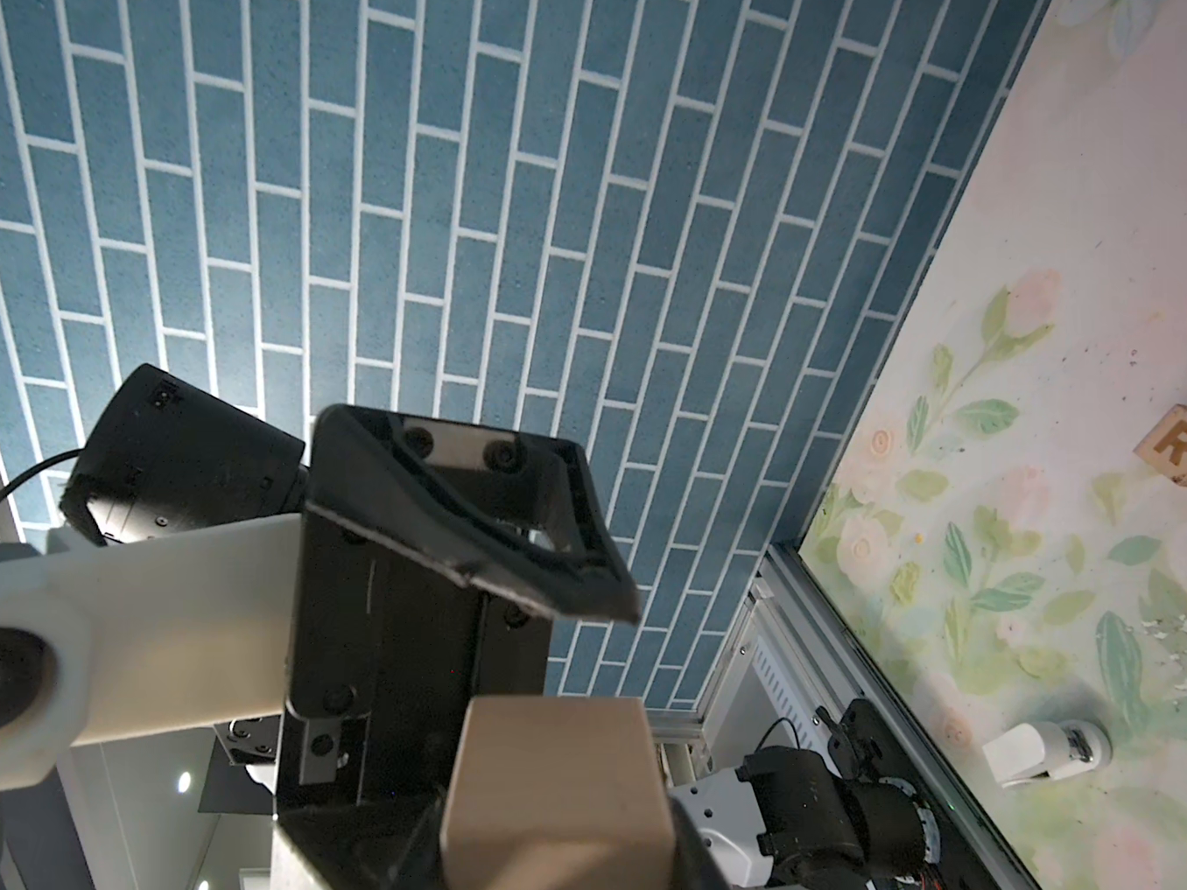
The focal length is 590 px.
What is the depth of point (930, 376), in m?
0.505
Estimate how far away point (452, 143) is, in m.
0.468
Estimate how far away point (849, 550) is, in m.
0.577
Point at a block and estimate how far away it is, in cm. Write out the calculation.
Pixel: (559, 822)
Opposite edges: (441, 843), (674, 843)
Span in the image = 674 - 441 = 233 px
Actual span ≈ 2.8 cm
Depth = focal length * actual span / span in the image = 590 * 2.8 / 233 = 7.1 cm
